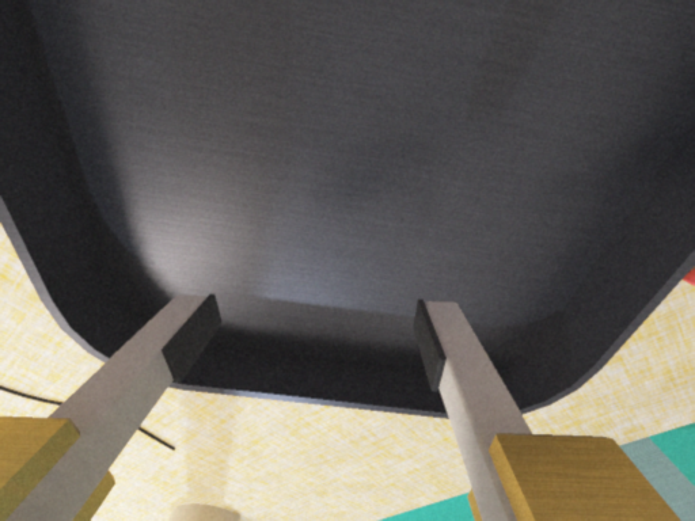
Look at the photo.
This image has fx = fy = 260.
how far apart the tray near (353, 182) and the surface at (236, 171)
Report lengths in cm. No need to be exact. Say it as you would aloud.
six centimetres

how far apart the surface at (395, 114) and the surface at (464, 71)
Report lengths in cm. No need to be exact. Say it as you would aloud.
three centimetres

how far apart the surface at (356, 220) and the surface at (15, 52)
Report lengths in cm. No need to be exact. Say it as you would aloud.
sixteen centimetres

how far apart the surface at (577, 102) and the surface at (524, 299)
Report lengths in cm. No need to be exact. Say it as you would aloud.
eleven centimetres

